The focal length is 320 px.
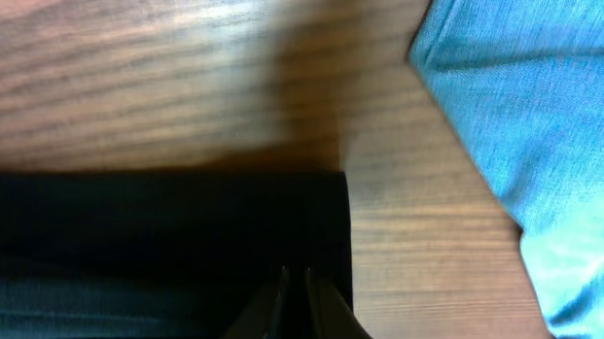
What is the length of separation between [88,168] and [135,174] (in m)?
0.025

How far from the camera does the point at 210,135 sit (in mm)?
151

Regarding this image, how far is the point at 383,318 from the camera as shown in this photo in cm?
22.9

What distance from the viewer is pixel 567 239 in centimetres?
16.2

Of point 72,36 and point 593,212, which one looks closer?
point 72,36

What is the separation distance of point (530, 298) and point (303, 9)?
23.3cm

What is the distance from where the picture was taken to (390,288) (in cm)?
21.0

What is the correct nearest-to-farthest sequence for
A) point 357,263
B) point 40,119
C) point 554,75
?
point 554,75 < point 40,119 < point 357,263

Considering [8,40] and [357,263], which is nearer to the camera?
[8,40]

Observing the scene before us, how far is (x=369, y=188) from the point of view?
167 mm

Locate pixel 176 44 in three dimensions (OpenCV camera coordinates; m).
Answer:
(-0.052, -0.052, 0.128)

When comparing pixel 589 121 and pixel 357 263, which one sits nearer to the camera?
pixel 589 121

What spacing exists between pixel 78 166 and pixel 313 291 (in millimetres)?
152

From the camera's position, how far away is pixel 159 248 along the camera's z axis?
6.76 inches

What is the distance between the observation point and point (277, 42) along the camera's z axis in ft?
0.418

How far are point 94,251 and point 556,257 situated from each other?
25.3cm

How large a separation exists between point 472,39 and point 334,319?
0.375 feet

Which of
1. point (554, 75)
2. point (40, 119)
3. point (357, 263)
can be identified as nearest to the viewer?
point (554, 75)

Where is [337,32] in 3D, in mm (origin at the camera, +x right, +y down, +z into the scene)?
(14, -55, 125)

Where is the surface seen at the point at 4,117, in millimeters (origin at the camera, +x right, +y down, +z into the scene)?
(-143, -25, 147)

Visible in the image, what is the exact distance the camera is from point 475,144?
0.141m

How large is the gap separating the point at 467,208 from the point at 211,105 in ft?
0.471

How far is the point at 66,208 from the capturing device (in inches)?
6.66
